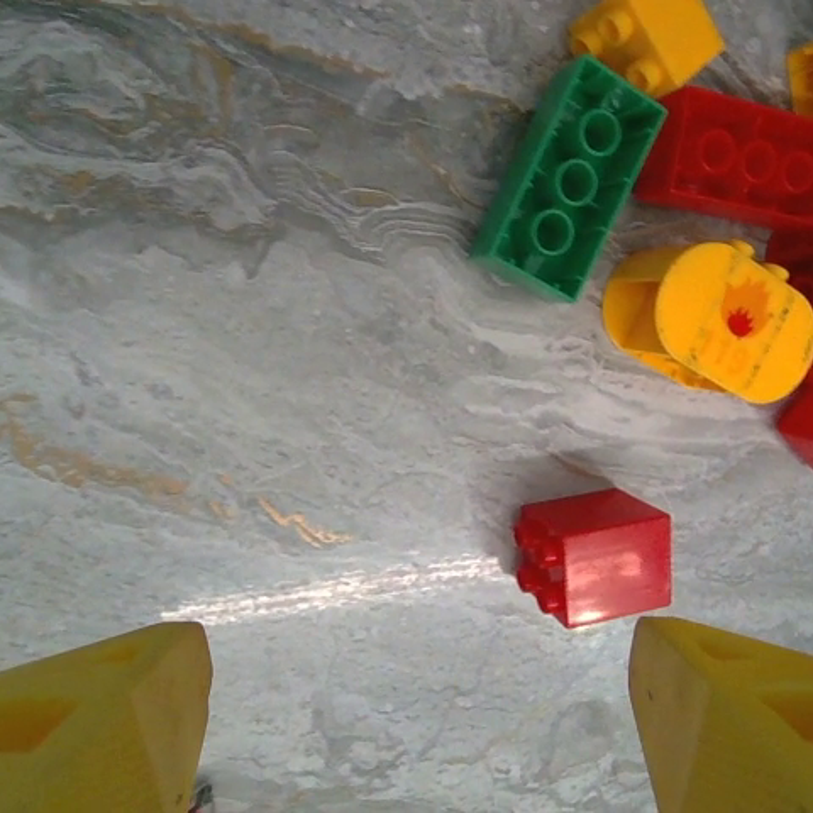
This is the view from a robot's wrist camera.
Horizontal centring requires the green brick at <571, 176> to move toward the left.
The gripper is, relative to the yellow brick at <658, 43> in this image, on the left.
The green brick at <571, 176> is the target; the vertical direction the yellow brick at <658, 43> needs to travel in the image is down.
